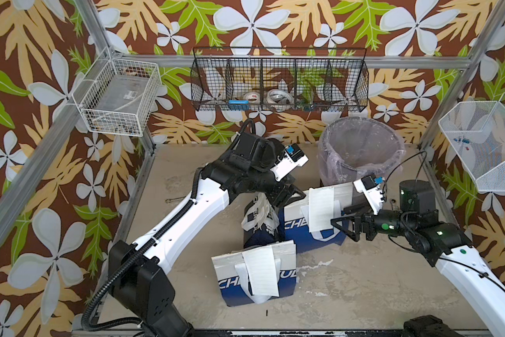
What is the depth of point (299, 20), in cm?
86.5
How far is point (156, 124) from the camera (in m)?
1.192
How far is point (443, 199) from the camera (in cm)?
112.5
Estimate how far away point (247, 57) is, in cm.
93.9
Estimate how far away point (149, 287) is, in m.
0.417
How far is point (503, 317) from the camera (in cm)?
43.3
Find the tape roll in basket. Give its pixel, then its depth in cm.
(279, 98), 98.9 cm
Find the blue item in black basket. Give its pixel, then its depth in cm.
(234, 104), 91.8 cm
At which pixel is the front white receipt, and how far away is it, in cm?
(260, 263), 67.8 cm
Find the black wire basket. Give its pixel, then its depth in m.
(229, 78), 0.985 m
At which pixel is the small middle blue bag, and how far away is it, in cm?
(261, 235), 84.3 cm
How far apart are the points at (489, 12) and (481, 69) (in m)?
0.167
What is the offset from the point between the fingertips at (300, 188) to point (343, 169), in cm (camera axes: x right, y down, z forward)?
12.7, -5.2, 5.1
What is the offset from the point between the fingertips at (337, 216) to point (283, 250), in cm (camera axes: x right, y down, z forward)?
-14.1, 6.9, -6.6
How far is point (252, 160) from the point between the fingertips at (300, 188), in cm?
19.4
